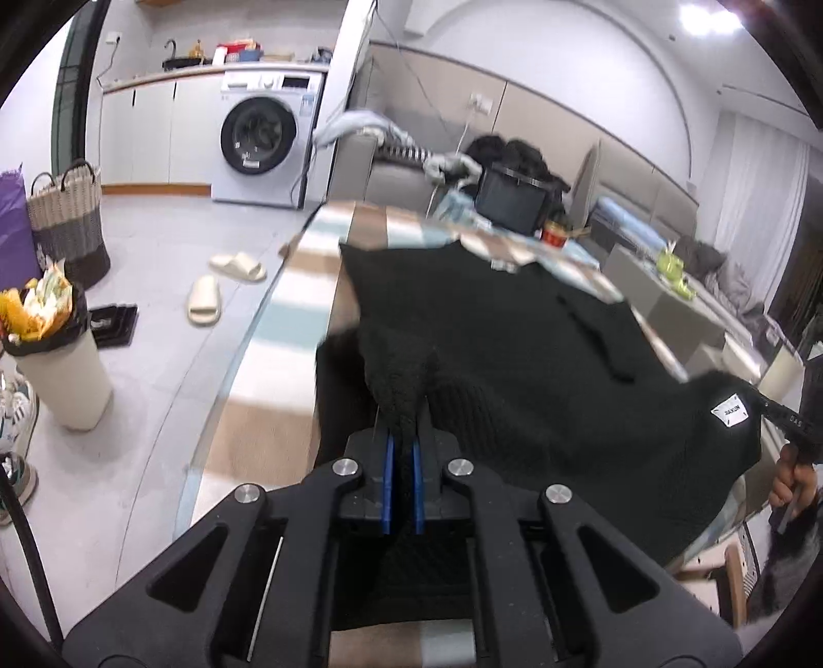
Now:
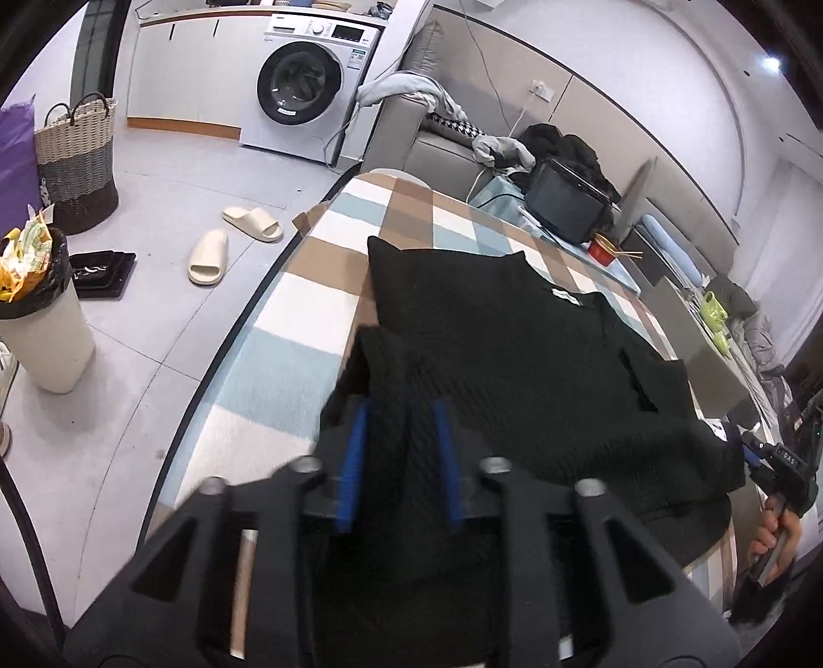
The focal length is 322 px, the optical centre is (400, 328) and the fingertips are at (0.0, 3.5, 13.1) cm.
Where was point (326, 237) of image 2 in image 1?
[308, 245]
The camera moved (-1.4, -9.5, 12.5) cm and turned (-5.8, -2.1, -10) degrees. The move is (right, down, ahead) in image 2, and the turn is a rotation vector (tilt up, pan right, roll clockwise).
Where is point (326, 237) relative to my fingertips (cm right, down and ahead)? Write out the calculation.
In image 1: (308, 245)
Lens distortion: small
Without the rotation = (308, 245) rotated by (5.8, 2.1, 10) degrees = (337, 196)
Disparity in y = 196 - 237 = -41 px
Pixels from centre = 196 - 328 = -132 px
Depth = (focal length * move down - pixels from centre * move ahead) / disparity = (322 * (-9.5) - (-132) * 12.5) / (-41) = (-3059 - (-1650)) / (-41) = -1409 / (-41) = 34.4 cm
Right of the camera ~ -8.3 cm
Down from the camera ~ -10.3 cm
From the fingertips = (right, down, depth) - fingertips = (-8.3, -10.3, 34.4) - (0.0, 3.5, 13.1) = (-8.3, -13.8, 21.3) cm
Between the fingers? no
